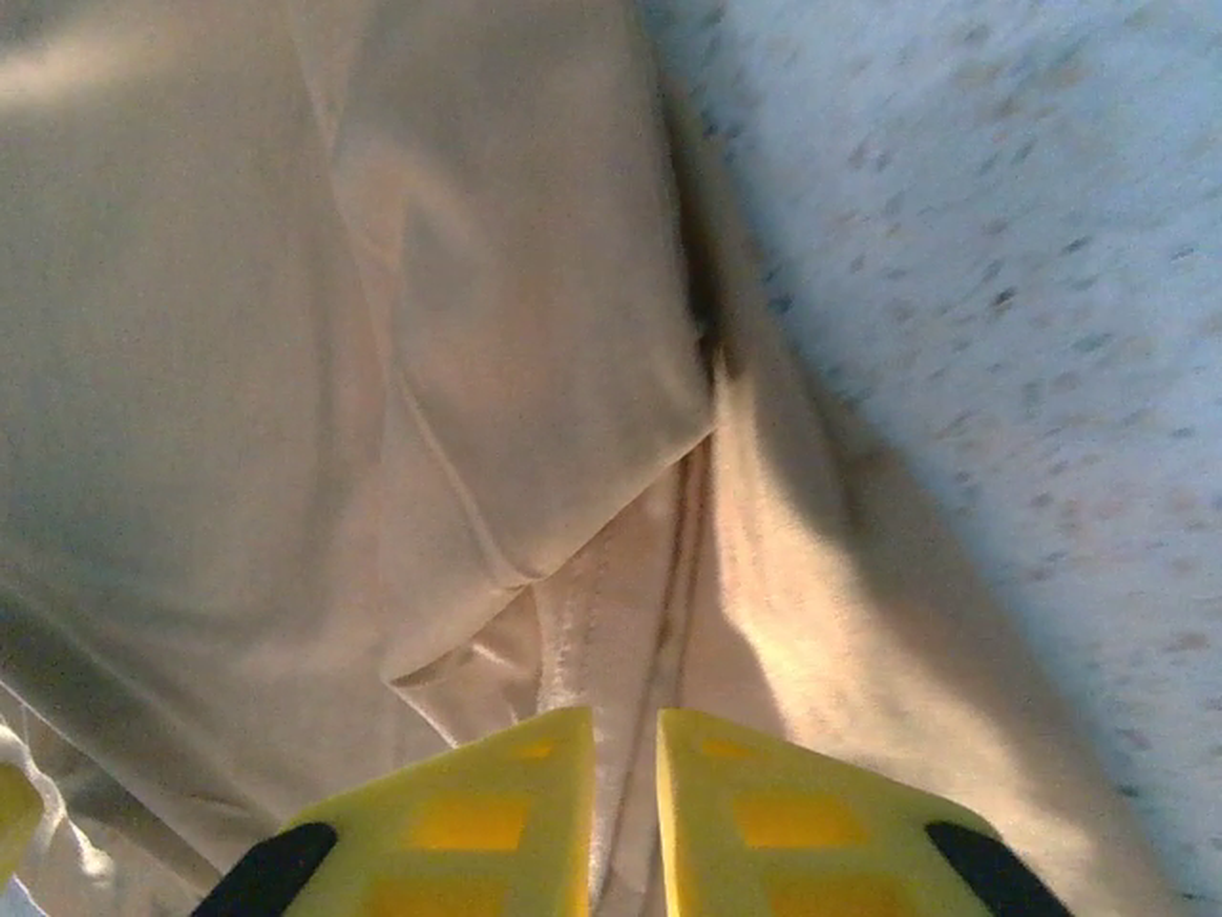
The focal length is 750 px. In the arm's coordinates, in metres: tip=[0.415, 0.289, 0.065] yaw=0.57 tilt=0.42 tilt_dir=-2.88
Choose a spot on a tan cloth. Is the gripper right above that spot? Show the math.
Tan cloth: at (367, 478)
Where the gripper would land: (722, 585)
Error right in the picture ≈ -0.082 m
Error up in the picture ≈ 0.007 m
Picture right, in the arm's axes = (cos(yaw), sin(yaw)) = (cos(0.57), sin(0.57)) = (0.842, 0.540)
Picture up, in the arm's axes = (-sin(yaw), cos(yaw)) = (-0.540, 0.842)
Move = error right * picture right + error up * picture up = -0.082 * (0.842, 0.540) + 0.007 * (-0.540, 0.842) = (-0.073, -0.038) m
New position = tip + move = (0.415, 0.289) + (-0.073, -0.038) = (0.342, 0.251) m
Distance to move = sqrt((-0.073)^2 + (-0.038)^2) = 0.082 m
Lined up (within 0.02 m)? 0.082 >= 0.02, so no
